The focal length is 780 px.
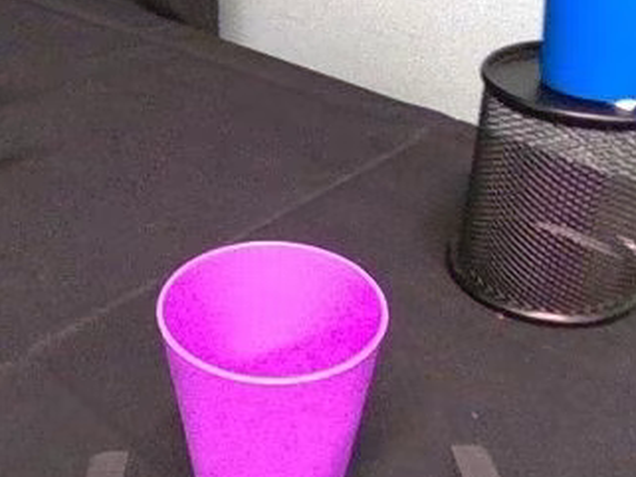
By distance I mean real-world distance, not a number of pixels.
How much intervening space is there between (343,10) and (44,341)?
69.8cm

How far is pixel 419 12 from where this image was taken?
2.798 ft

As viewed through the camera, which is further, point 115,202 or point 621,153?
point 115,202

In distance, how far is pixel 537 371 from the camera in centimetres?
32.4

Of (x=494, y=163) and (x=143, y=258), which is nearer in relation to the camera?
(x=494, y=163)

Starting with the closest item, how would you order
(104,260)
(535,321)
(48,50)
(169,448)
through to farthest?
(169,448) < (535,321) < (104,260) < (48,50)

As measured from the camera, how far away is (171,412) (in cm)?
29.1

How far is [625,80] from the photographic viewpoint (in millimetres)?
308

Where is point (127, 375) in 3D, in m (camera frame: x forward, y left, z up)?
(0.306, 0.076, -0.054)

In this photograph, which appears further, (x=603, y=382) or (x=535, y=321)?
(x=535, y=321)

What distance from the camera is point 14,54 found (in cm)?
61.0

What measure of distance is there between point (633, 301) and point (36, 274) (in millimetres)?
271

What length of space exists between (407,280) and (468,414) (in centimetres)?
8.8

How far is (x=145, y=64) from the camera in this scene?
60.2 cm

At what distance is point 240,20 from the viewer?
1061mm

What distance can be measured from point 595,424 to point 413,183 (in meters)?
0.189

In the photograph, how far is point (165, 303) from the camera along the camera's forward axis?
0.713ft

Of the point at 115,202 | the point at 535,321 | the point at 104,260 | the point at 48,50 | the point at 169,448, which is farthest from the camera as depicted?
the point at 48,50

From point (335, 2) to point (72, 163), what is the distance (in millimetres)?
555

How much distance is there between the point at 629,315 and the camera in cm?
35.8

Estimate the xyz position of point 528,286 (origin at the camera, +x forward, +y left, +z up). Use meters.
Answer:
(0.344, -0.088, -0.020)

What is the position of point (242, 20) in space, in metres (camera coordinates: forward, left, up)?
(1.057, 0.104, 0.299)

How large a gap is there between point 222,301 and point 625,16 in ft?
0.585
